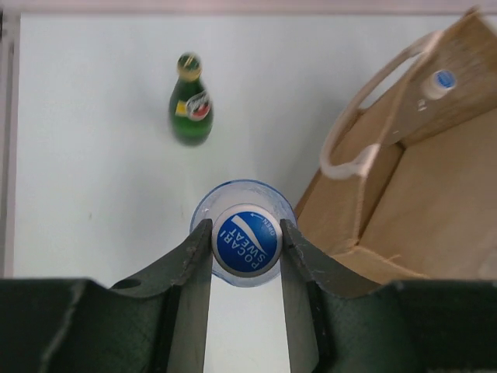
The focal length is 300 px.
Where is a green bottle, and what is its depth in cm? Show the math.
Pixel: (190, 105)
Endpoints: (171, 98), (209, 98)
Apparent size = 209 − 171 = 38 px
Real size ≈ 5.1 cm
Distance = focal length × real size ÷ apparent size = 300 × 5.1 ÷ 38 = 40.3 cm
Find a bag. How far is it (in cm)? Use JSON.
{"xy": [399, 205], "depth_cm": 50.1}
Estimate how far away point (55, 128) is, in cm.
48.8
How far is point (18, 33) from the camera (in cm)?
52.2
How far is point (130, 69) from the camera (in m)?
0.537
